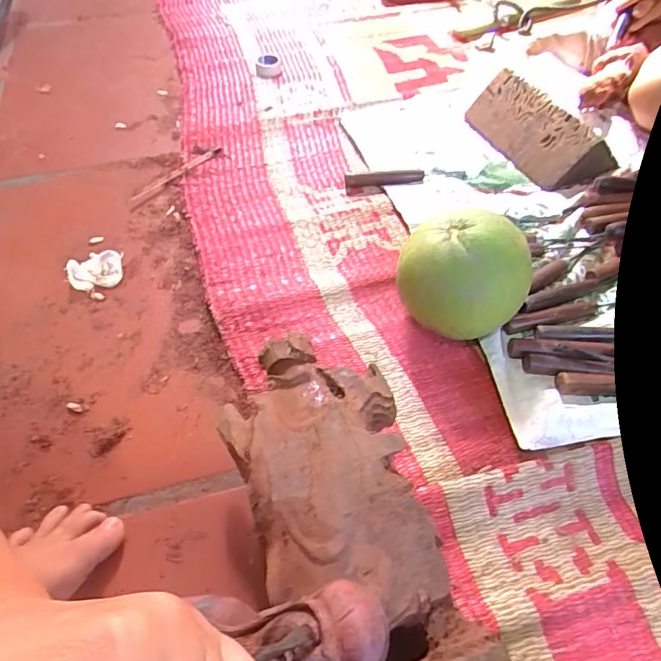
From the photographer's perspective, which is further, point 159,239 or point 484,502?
point 159,239

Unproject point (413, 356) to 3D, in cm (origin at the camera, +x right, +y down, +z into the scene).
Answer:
(9.1, 2.8, 53.4)

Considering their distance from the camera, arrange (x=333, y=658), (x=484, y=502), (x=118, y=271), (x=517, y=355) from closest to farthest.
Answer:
(x=333, y=658) < (x=484, y=502) < (x=517, y=355) < (x=118, y=271)

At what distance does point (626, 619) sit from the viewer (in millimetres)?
387

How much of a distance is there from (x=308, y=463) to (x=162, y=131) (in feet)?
2.08

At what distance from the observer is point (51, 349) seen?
54.1 centimetres

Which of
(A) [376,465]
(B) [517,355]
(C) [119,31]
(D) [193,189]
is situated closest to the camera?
(A) [376,465]

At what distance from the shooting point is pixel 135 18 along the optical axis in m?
1.03

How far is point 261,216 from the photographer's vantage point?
2.164 ft

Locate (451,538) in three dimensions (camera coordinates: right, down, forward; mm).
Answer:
(103, 177, 419)

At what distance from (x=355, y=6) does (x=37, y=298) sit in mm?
876

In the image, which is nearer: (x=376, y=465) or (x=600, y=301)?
(x=376, y=465)

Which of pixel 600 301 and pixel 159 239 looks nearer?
pixel 600 301

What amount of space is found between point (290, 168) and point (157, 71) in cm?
37.6

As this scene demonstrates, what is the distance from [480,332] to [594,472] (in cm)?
16.1

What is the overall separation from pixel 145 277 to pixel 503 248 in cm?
41.6

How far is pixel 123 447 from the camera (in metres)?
0.48

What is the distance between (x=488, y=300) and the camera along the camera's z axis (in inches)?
18.17

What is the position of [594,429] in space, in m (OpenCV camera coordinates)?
(0.233, 0.088, 0.434)

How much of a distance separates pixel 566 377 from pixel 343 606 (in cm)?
34.4

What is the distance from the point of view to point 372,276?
592 millimetres

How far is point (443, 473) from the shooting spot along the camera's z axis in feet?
1.50

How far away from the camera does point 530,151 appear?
2.293ft
